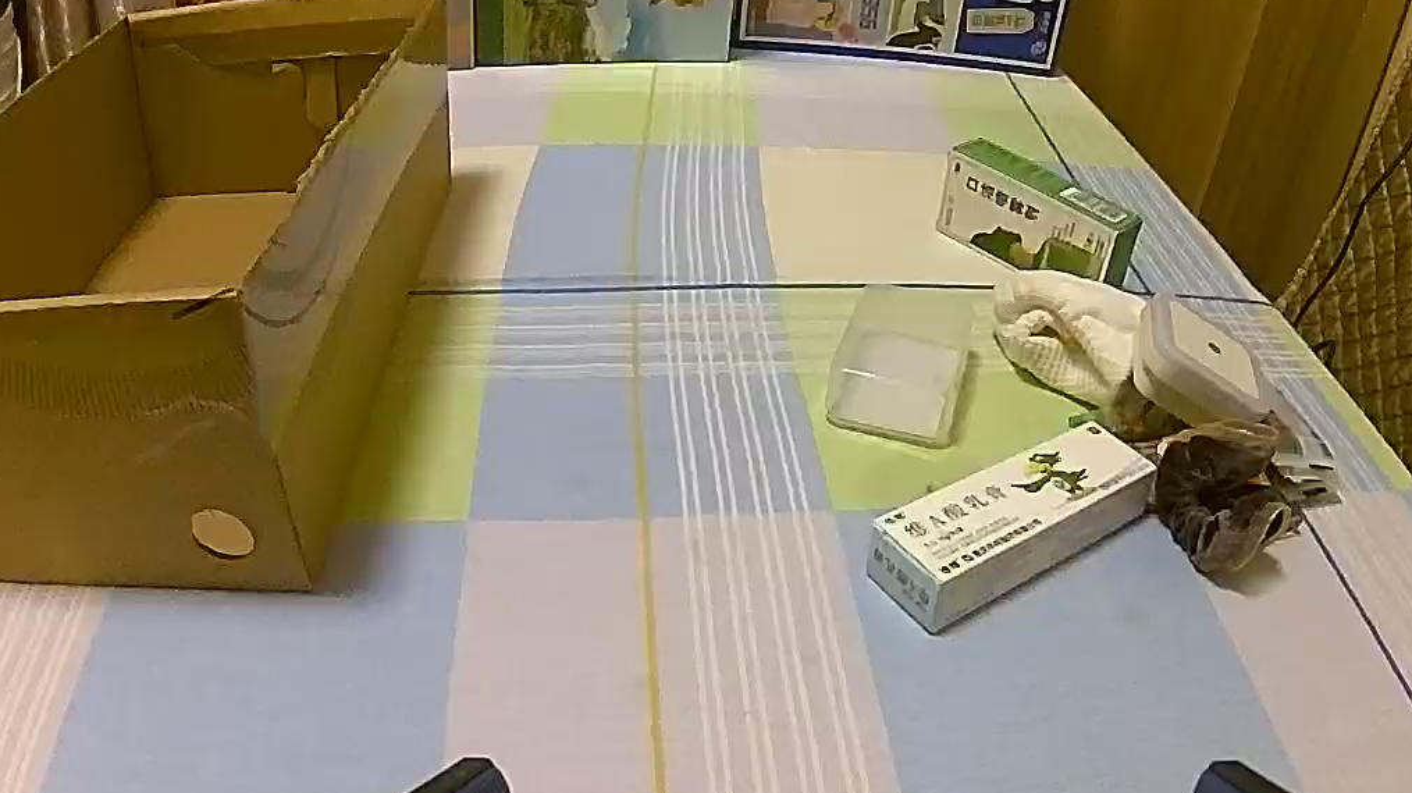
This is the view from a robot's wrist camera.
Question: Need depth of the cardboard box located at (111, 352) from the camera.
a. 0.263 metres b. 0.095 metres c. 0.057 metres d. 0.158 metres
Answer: a. 0.263 metres

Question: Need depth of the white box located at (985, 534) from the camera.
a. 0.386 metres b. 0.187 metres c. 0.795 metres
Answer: a. 0.386 metres

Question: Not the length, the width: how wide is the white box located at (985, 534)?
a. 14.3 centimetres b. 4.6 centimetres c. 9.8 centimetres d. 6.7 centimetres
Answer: b. 4.6 centimetres

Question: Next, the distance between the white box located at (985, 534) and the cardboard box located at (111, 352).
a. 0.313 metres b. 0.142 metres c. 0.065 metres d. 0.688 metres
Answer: a. 0.313 metres

